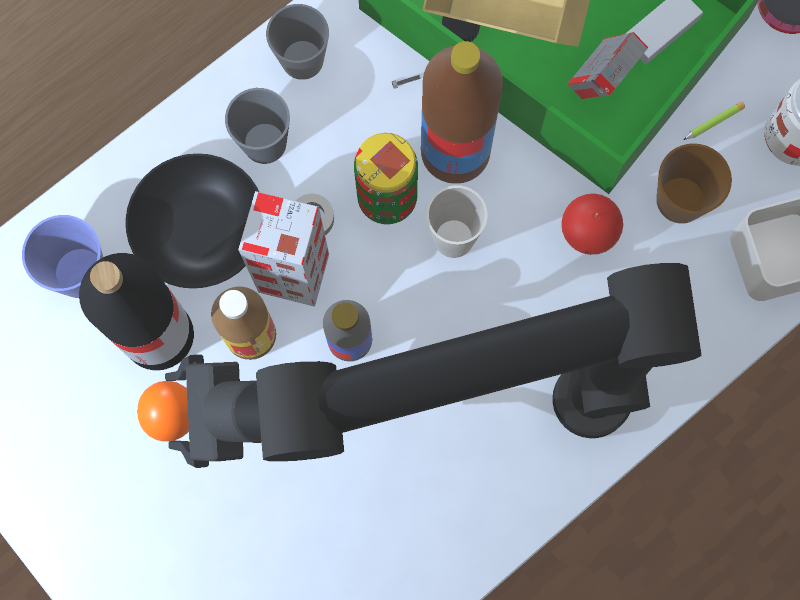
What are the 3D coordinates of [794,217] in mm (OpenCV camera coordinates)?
(489, -102, 1750)

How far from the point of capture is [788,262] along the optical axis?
5.700ft

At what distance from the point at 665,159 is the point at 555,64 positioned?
0.213 meters

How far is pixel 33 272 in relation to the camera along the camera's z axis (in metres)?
1.657

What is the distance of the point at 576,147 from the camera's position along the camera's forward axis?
170.0 centimetres

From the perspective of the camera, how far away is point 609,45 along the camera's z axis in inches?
69.07

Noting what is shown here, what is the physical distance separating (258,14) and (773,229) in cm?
113.9

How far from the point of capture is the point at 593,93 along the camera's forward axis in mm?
1743

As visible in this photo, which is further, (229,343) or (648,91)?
(648,91)

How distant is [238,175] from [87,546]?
0.481 metres

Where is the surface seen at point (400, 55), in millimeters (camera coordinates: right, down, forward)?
(1, -312, 1802)

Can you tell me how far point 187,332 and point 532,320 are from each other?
0.589 metres

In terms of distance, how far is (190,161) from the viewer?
1.740 metres

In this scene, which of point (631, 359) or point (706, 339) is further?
point (706, 339)

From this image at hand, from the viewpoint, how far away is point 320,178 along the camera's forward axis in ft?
5.796

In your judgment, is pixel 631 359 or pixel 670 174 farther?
pixel 670 174

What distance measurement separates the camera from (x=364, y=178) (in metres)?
1.615
